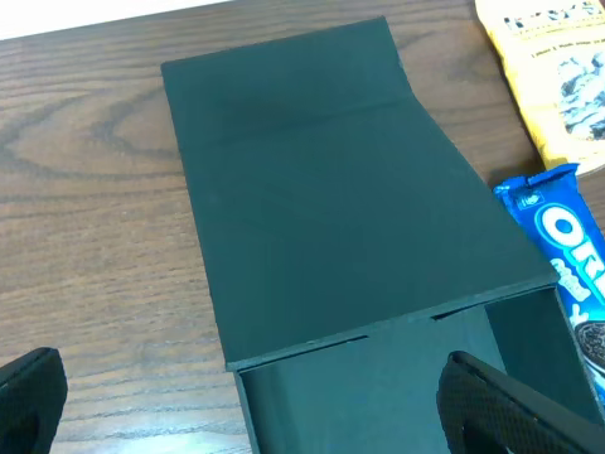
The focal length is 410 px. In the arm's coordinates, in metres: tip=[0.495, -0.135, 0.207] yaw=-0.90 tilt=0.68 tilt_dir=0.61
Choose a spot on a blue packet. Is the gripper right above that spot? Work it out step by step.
Blue packet: pixel (541, 197)
Where the gripper would land: (234, 343)
Offset right in the image ~ 0.224 m
Offset up in the image ~ 0.103 m
Image right, in the arm's axes = (cos(yaw), sin(yaw)) = (cos(-0.90), sin(-0.90)) = (0.622, -0.783)
Image up, in the arm's axes = (-sin(yaw), cos(yaw)) = (0.783, 0.622)
Move = offset right * image right + offset up * image up = 0.224 * (0.622, -0.783) + 0.103 * (0.783, 0.622) = (0.220, -0.111) m
Target = tip + move = (0.495, -0.135) + (0.220, -0.111) = (0.715, -0.246) m
Length of the move = sqrt(0.220**2 + (-0.111)**2) = 0.246 m
Lined up (within 0.02 m)? 0.246 >= 0.02, so no
